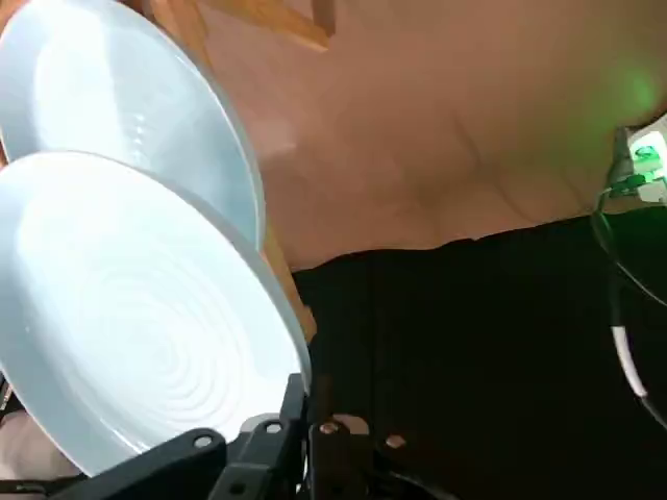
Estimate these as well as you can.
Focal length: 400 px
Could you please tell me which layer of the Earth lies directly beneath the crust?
The mantle
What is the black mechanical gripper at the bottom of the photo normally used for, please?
Grasping and holding objects
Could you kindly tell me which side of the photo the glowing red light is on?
The glowing light is on the right side, but it is green rather than red.
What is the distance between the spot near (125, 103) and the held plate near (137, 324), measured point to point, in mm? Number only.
121
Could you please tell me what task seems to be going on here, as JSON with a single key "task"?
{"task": "handling plates with a gripper"}
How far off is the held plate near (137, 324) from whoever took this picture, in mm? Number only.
183
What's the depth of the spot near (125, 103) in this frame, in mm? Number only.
217
